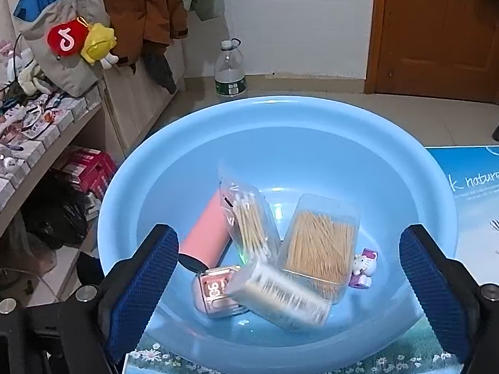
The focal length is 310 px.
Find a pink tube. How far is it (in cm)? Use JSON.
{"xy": [203, 246], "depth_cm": 25.0}
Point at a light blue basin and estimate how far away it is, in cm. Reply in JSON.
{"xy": [290, 147], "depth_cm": 32.3}
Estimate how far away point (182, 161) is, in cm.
28.3
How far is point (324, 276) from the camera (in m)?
0.24
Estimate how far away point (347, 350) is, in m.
0.12
